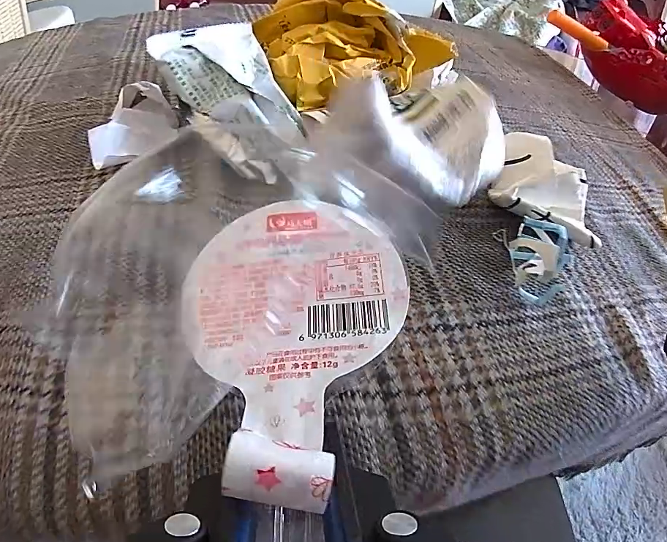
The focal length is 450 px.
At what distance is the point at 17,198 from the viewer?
0.199m

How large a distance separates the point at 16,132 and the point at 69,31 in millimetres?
247

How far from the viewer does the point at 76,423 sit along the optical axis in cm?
12.8

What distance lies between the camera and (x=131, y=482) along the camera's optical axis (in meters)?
0.119

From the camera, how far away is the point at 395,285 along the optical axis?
0.129 metres

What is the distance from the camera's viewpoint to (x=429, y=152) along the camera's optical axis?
199mm

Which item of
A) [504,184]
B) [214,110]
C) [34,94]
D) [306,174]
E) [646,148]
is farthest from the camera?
[646,148]

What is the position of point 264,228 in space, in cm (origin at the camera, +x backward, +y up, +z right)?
(-14.4, 1.4, -2.2)

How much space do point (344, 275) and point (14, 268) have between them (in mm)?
152

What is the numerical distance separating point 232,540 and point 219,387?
7.8cm

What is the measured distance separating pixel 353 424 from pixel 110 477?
8.2 cm

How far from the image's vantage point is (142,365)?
14.6 centimetres

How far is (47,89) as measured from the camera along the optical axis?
0.289m

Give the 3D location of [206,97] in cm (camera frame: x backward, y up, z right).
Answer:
(-21.0, 8.9, -6.2)

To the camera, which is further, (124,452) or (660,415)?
(660,415)

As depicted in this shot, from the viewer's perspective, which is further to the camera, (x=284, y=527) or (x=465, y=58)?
(x=465, y=58)

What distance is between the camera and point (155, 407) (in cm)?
13.6

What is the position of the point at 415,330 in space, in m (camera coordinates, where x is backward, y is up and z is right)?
(-0.177, -0.023, 0.033)

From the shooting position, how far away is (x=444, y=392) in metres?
0.159

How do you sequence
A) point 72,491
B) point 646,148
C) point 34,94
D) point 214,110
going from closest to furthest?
point 72,491
point 214,110
point 34,94
point 646,148

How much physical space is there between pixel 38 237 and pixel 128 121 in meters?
0.087

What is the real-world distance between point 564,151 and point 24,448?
388 mm

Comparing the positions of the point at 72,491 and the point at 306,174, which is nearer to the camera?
the point at 72,491
